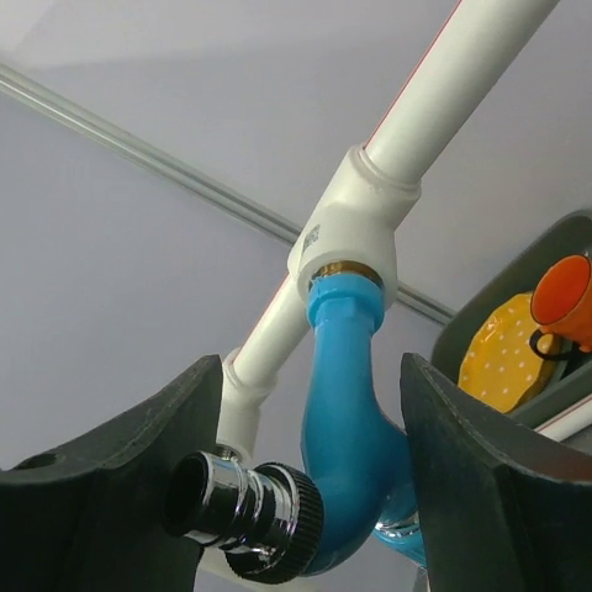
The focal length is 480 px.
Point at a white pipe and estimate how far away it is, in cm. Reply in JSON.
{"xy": [484, 33], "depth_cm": 14.4}
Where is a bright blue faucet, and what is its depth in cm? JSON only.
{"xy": [354, 450], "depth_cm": 12.4}
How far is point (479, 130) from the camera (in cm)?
57.2
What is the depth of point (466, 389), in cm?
72.3
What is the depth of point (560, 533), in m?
0.053
